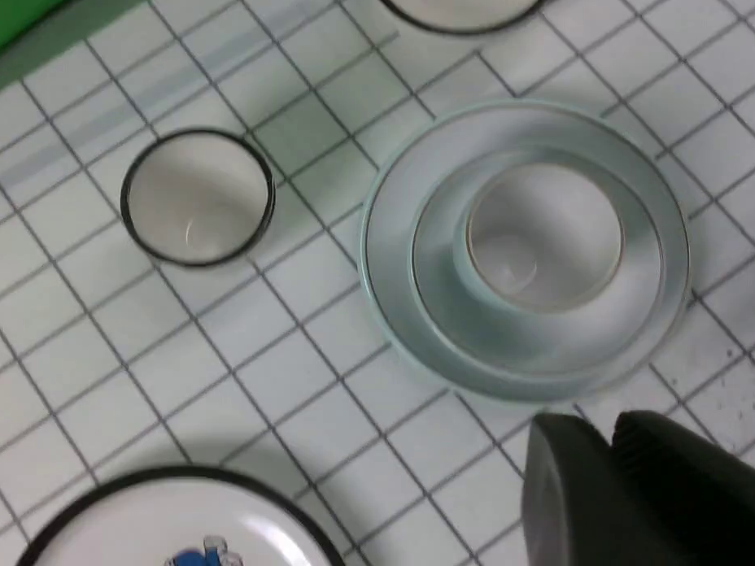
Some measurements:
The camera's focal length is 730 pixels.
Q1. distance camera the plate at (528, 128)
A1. approximately 422 mm

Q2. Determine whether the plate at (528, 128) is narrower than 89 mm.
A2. no

